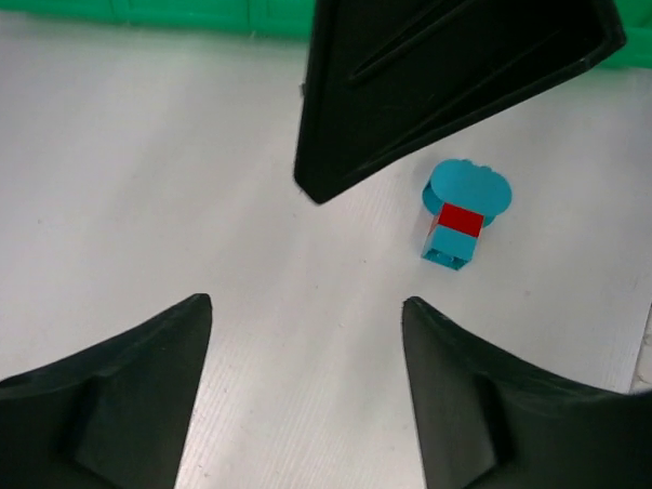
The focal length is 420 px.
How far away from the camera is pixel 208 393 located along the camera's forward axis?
30.7cm

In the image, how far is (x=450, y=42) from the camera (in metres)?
0.096

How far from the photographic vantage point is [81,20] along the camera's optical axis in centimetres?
40.5

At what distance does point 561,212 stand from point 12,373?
1.484ft

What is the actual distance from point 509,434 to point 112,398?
7.1 cm

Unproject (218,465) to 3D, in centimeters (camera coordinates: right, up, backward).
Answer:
(-7.6, -15.7, -29.3)

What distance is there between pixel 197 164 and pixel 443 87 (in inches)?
11.62

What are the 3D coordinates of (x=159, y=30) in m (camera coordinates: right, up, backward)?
(-0.159, 0.203, -0.402)

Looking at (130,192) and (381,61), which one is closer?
(381,61)

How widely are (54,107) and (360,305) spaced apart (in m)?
0.324

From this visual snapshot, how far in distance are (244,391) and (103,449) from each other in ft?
0.800

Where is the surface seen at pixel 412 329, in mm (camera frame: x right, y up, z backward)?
(27, -27, -132)

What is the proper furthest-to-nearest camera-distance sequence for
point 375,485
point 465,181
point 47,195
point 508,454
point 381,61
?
1. point 47,195
2. point 465,181
3. point 375,485
4. point 381,61
5. point 508,454

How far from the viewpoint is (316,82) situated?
103 mm

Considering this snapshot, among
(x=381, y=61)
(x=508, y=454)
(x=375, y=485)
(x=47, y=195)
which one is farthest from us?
(x=47, y=195)

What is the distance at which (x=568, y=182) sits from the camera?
0.361m

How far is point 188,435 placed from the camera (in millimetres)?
298

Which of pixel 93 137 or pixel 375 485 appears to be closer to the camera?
pixel 375 485

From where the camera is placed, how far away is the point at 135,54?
1.292ft

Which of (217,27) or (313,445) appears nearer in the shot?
(313,445)

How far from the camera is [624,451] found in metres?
0.045

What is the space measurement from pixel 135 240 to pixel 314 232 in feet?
0.477

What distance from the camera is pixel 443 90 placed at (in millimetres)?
103
